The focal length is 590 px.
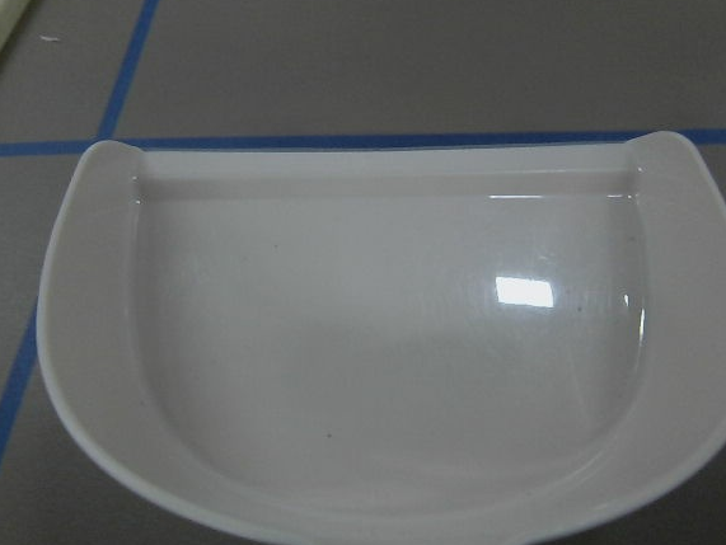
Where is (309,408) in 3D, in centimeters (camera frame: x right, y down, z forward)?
(-2.1, 5.4, 23.6)

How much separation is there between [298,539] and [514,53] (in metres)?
0.281

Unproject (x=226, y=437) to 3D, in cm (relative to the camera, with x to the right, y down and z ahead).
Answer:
(-5.4, 6.5, 23.4)

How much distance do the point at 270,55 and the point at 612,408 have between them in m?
0.269

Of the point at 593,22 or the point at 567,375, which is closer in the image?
the point at 567,375

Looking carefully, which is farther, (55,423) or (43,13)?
(43,13)

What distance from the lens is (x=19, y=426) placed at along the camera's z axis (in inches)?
10.08

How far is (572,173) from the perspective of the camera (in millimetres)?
274

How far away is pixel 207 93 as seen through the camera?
34.3cm

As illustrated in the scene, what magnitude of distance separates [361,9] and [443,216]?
0.173m

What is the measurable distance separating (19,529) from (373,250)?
0.183 meters

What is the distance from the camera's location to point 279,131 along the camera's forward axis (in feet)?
1.062

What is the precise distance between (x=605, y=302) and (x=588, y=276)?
0.014 metres

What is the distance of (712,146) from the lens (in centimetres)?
29.7

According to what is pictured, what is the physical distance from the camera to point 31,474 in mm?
246

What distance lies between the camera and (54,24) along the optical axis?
38.7cm

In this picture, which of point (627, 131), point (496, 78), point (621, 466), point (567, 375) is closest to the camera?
point (621, 466)

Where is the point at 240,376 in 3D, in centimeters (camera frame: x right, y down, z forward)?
(-5.0, 4.3, 24.4)

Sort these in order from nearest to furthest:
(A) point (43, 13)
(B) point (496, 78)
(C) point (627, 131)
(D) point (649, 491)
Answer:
(D) point (649, 491), (C) point (627, 131), (B) point (496, 78), (A) point (43, 13)

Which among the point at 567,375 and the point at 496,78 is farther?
the point at 496,78

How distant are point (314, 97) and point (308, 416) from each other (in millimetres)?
185

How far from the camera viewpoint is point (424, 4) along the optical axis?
1.195 feet

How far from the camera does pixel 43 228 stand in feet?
1.005
